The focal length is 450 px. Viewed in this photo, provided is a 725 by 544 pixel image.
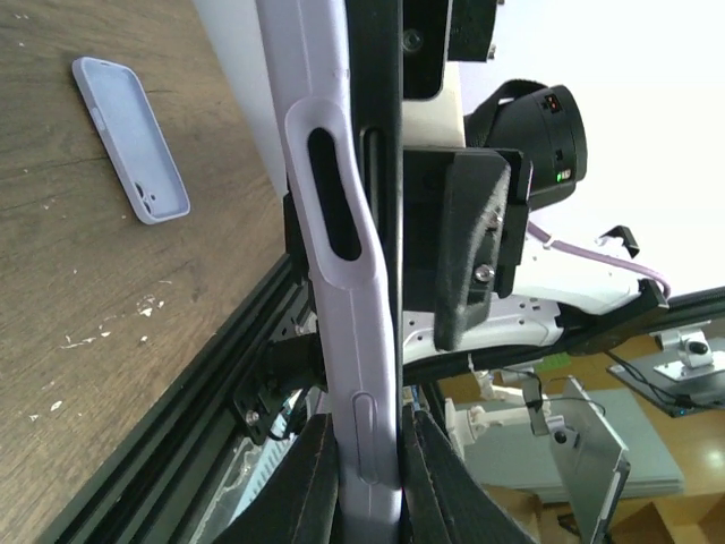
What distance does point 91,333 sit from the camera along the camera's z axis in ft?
1.067

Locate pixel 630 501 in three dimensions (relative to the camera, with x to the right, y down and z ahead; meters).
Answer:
(2.052, 1.757, 3.419)

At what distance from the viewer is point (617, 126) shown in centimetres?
66.5

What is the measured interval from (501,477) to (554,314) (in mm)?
3443

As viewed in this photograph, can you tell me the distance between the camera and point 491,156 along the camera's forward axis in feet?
0.516

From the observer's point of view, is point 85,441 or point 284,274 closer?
point 85,441

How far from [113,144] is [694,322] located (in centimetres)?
89.1

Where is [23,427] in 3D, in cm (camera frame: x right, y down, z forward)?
(-20.7, 9.1, 26.4)

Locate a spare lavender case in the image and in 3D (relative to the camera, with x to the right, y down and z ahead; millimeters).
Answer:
[128, 138], at (-225, -129, 415)

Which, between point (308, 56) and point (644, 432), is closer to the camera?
point (308, 56)

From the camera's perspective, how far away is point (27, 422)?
266mm

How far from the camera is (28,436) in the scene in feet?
0.869

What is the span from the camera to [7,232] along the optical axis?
28.7cm

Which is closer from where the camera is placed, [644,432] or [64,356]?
[64,356]

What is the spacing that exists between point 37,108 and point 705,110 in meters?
0.812

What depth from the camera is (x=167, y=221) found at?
44.4 centimetres

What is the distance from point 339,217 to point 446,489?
4.3cm

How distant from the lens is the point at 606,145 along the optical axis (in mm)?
678
